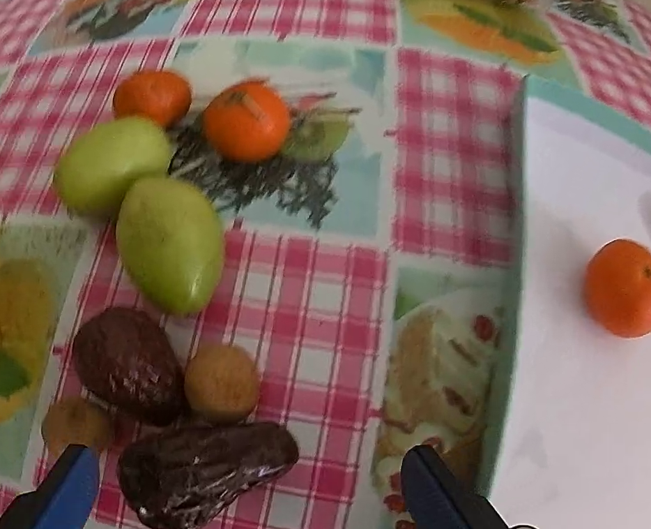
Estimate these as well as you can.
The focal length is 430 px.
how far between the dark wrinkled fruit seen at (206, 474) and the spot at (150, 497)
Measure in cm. That's roughly 1.8 cm.
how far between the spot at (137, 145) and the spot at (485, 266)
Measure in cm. That's roughly 14.7 cm.
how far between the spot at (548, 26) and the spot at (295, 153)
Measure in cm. That's roughly 23.1 cm.
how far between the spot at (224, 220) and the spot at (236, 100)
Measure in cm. That's roughly 5.0 cm.
